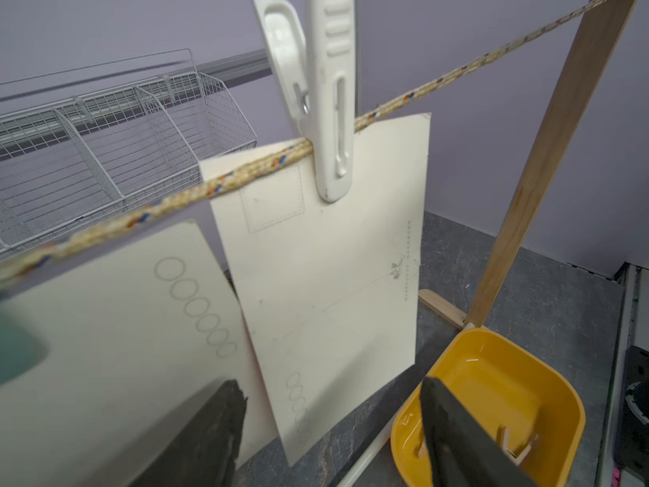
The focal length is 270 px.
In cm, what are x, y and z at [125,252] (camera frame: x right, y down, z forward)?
(-5.2, 0.2, 7.2)

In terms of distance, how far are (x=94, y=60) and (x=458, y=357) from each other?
27.70 inches

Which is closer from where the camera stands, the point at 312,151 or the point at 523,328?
the point at 312,151

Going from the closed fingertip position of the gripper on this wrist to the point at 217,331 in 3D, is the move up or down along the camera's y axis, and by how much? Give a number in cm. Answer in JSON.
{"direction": "up", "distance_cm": 2.1}

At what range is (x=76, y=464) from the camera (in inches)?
3.35

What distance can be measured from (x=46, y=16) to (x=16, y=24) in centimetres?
3.3

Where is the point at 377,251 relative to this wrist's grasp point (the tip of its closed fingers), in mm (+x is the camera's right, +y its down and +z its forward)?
(24, -46, 30)

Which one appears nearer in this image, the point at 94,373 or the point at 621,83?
the point at 94,373

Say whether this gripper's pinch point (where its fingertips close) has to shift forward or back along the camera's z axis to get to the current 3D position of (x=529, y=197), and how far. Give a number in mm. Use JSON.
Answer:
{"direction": "forward", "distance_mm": 198}

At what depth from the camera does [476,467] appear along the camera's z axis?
62 millimetres

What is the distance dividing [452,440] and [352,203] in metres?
0.076

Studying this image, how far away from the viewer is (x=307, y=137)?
3.47 inches

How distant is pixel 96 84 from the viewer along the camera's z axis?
413 mm

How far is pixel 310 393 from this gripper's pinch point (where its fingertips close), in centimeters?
4.1

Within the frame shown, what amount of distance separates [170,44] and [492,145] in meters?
0.672

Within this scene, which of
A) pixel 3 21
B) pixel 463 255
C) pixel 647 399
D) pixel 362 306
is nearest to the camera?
pixel 362 306

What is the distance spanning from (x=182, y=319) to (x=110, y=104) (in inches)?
19.70

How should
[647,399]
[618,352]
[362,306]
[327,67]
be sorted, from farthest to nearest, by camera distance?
[618,352] → [647,399] → [362,306] → [327,67]

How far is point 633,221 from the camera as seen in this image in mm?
538

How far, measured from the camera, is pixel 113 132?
0.452m

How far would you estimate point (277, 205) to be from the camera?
90 millimetres

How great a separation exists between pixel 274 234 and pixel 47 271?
5.7 centimetres

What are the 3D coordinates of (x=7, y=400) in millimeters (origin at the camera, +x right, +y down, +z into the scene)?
(-80, 37, 70)

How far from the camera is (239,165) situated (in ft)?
0.257

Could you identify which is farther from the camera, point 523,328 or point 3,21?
point 523,328

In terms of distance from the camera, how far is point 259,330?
10.3 cm

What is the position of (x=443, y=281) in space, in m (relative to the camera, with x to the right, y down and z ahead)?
(0.259, 0.077, 0.592)
